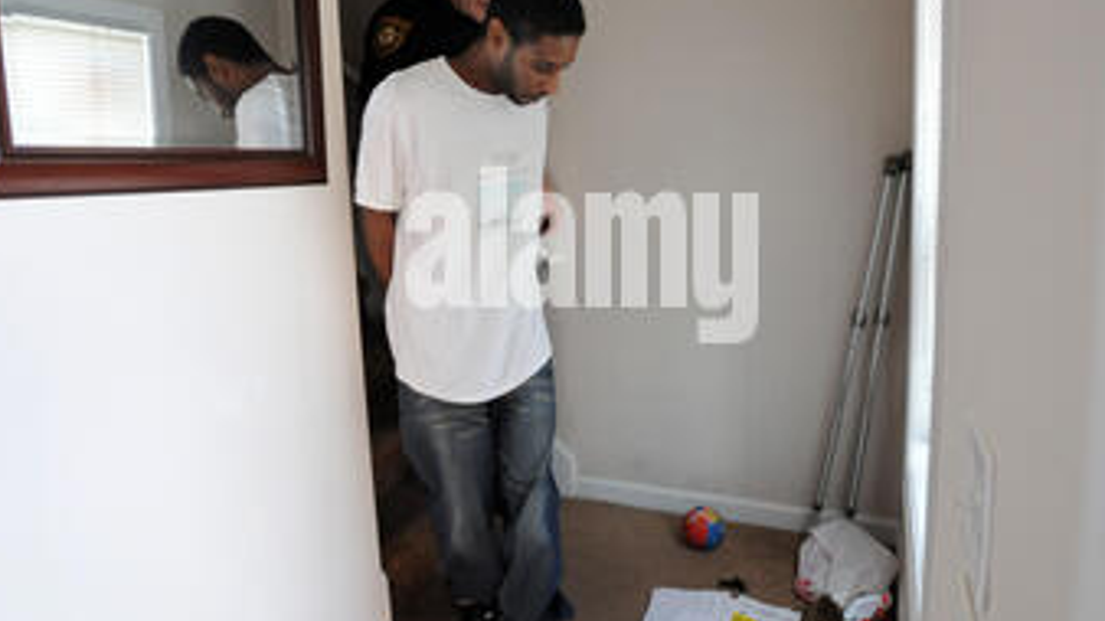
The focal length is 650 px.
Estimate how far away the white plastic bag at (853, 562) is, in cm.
178.5
